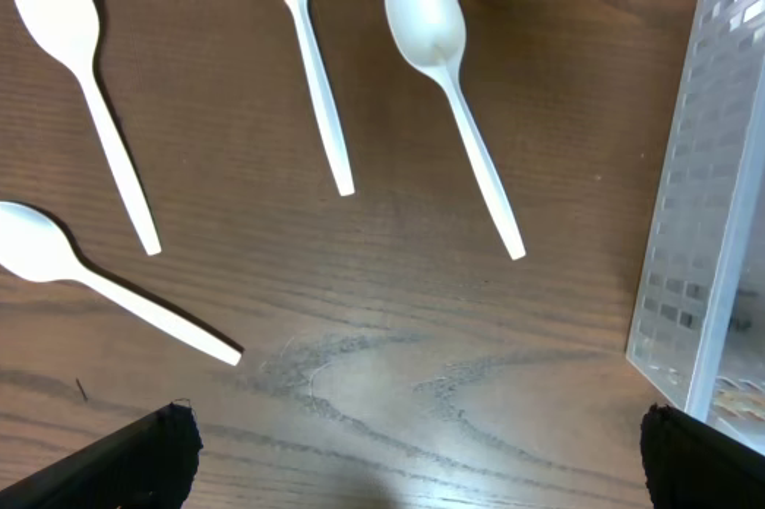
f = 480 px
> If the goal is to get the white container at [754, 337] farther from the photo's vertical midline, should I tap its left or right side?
Left.
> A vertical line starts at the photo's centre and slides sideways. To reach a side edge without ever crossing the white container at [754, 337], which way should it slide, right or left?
Left.
